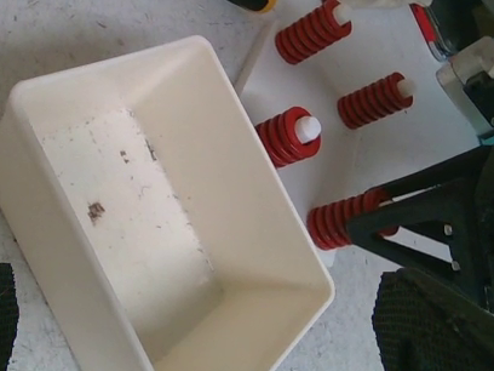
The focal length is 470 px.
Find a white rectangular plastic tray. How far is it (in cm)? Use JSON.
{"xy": [158, 227], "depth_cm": 26.6}
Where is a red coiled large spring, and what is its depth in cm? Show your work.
Location: (319, 29)
Endpoints: (279, 50), (348, 12)
Span in the image = sqrt((348 - 279)^2 + (50 - 12)^2) = 79 px
Physical span ≈ 6.3 cm
Distance = focal length * physical span / span in the image = 470 * 6.3 / 79 = 37.5 cm
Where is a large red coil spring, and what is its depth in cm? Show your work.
Location: (378, 100)
Endpoints: (367, 86), (380, 117)
Span in the image = sqrt((380 - 367)^2 + (117 - 86)^2) = 34 px
Physical span ≈ 2.8 cm
Distance = focal length * physical span / span in the image = 470 * 2.8 / 34 = 38.7 cm
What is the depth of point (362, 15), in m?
0.519
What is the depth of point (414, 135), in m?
0.499
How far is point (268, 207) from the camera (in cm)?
23.9
